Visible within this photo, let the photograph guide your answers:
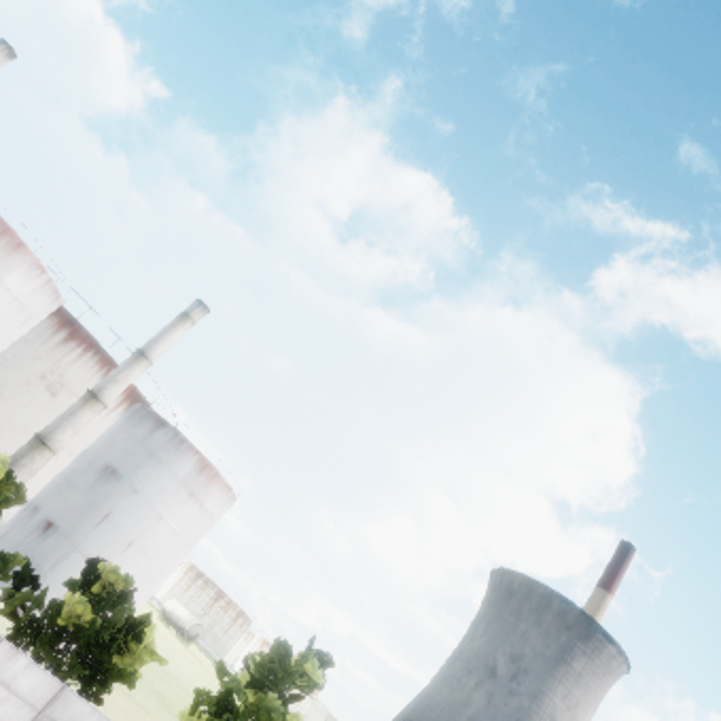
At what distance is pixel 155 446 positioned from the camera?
195 feet

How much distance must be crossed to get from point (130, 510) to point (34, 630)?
30.5 m

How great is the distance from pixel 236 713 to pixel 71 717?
7.19 m

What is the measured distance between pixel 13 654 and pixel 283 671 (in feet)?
37.2

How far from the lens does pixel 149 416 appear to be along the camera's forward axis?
200ft

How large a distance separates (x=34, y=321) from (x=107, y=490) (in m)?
15.0

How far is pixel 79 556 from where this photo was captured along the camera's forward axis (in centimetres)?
5552

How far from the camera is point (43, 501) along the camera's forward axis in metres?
58.0

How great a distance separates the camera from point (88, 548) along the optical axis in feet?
183

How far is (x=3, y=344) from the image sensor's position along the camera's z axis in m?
50.7

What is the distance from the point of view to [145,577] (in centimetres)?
5872

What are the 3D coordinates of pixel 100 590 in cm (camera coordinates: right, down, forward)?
(-1015, 879, 2834)

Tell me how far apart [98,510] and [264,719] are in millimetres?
32460

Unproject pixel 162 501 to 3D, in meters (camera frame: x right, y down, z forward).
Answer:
(-16.24, 11.14, 58.46)

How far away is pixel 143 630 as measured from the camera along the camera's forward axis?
28.5 metres

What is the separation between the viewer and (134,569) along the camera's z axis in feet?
189

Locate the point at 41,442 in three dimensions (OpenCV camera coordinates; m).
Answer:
(-23.38, 5.56, 51.80)
